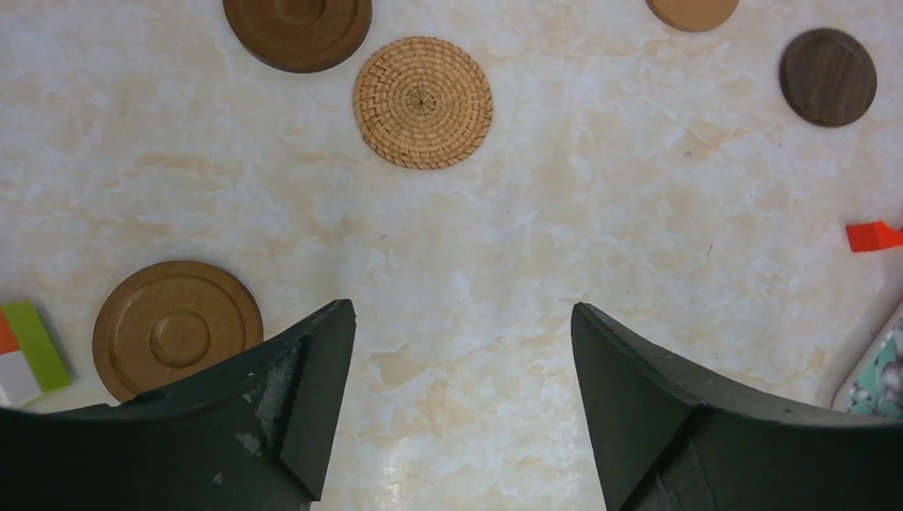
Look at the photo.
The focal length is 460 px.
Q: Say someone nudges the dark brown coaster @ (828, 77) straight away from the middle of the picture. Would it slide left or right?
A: Right
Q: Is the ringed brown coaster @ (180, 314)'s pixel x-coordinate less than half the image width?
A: Yes
